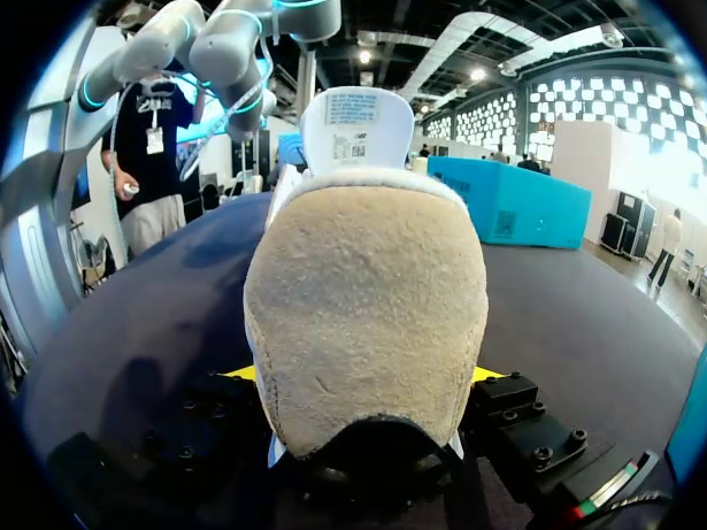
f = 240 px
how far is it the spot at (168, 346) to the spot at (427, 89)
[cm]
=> 810.6 cm
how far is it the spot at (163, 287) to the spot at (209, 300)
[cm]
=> 9.4 cm
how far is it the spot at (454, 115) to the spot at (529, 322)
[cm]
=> 802.2 cm
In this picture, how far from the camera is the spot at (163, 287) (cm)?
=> 23.4 cm
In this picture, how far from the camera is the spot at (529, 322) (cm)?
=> 18.0 cm
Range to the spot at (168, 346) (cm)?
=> 15.0 cm
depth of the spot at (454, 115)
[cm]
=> 598.5 cm
